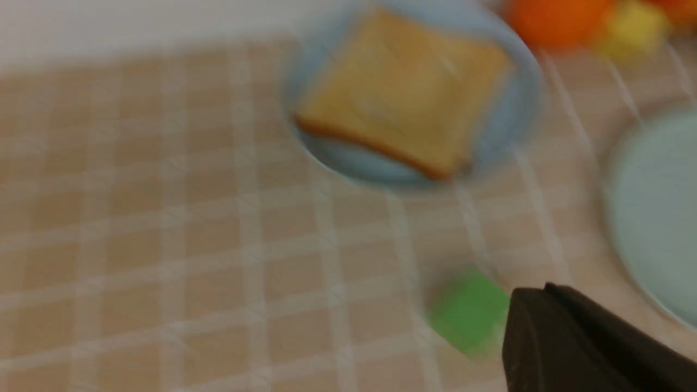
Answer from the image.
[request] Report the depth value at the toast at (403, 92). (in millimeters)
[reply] roughly 378 millimeters
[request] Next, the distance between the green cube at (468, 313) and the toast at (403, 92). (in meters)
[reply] roughly 0.176 meters
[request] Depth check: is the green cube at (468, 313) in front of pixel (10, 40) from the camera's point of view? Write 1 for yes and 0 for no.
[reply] 1
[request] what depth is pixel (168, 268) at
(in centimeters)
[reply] roughly 33.0 centimeters
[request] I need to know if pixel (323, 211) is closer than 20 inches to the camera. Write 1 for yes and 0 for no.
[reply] 1
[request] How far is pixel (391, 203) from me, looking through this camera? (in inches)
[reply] roughly 14.1 inches
